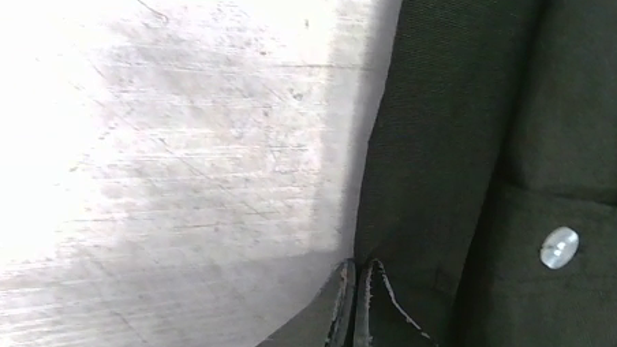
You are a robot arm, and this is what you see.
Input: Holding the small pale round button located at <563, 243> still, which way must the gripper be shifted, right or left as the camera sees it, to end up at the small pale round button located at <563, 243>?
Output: right
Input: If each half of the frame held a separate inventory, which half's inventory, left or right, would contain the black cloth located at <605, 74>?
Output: right
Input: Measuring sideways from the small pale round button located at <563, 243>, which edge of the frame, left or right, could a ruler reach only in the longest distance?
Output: left
